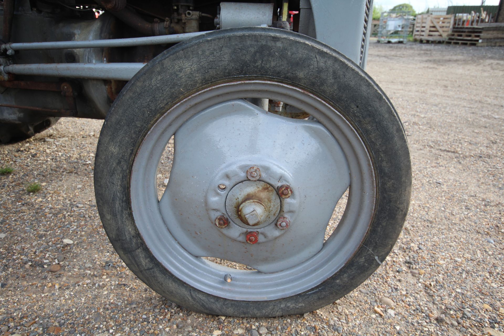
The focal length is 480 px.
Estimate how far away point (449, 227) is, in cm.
163.2
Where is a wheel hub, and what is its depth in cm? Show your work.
Pixel: (252, 185)
Opposite edges: (169, 179), (343, 191)
Size in the image = sqrt((343 - 169)^2 + (191 - 179)^2) = 174 px
True size ≈ 38.2 cm
Distance from the camera = focal length * true size / size in the image = 480 * 38.2 / 174 = 105.4 cm
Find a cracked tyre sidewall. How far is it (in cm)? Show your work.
Pixel: (233, 67)
Opposite edges: (99, 145), (409, 158)
Size in the image = sqrt((409 - 99)^2 + (158 - 145)^2) = 310 px
True size ≈ 63.2 cm
Distance from the camera = focal length * true size / size in the image = 480 * 63.2 / 310 = 97.9 cm
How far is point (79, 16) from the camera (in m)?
1.401
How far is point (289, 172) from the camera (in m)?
1.038
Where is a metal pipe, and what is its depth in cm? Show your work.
Pixel: (101, 42)
Opposite edges: (1, 48), (207, 31)
Size in the image = sqrt((207 - 1)^2 + (48 - 31)^2) = 207 px
True size ≈ 49.6 cm
Distance from the camera = focal length * true size / size in the image = 480 * 49.6 / 207 = 115.0 cm
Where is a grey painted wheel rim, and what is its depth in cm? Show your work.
Pixel: (247, 278)
Opposite edges: (130, 195), (374, 203)
Size in the image = sqrt((374 - 130)^2 + (203 - 195)^2) = 244 px
True size ≈ 54.0 cm
Distance from the camera = focal length * true size / size in the image = 480 * 54.0 / 244 = 106.2 cm
